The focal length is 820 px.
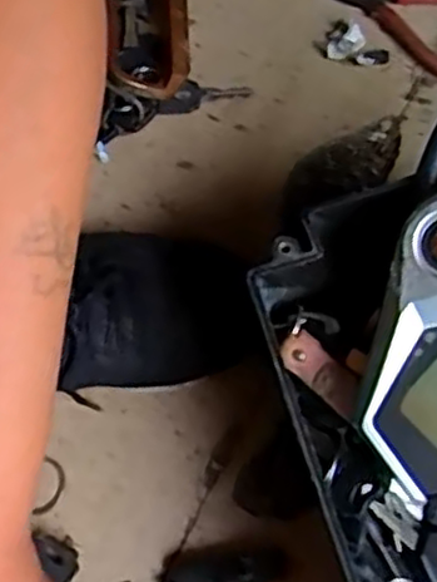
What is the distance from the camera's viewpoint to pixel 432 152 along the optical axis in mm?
387

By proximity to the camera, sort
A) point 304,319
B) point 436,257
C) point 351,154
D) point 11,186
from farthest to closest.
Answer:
point 351,154 > point 304,319 > point 436,257 > point 11,186

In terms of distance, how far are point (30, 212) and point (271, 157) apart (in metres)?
0.319

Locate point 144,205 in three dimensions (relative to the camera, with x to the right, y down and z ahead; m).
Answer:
(-0.049, -0.058, 0.546)

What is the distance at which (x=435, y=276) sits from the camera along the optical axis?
1.215 ft

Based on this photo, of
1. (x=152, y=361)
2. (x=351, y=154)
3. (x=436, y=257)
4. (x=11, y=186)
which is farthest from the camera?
(x=351, y=154)

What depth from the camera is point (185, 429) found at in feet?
1.647

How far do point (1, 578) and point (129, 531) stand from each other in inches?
8.98

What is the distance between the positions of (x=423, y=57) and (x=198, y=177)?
0.180 metres

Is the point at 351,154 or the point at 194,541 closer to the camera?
the point at 194,541

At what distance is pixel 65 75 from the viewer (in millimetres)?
251

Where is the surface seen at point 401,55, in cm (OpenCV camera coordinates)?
(12.9, -16.6, 56.0)

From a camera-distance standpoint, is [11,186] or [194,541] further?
[194,541]

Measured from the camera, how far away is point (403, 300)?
0.375m

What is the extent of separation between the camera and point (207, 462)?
0.498m

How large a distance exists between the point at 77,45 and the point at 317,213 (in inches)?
6.98

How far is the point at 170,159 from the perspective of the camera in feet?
1.824

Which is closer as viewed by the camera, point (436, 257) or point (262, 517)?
point (436, 257)

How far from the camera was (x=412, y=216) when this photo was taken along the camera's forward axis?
372 mm

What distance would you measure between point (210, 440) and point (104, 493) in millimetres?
68

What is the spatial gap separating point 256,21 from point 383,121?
0.403ft

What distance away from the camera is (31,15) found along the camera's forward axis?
0.241 metres

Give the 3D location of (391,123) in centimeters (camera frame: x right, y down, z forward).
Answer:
(11.9, -11.5, 55.2)
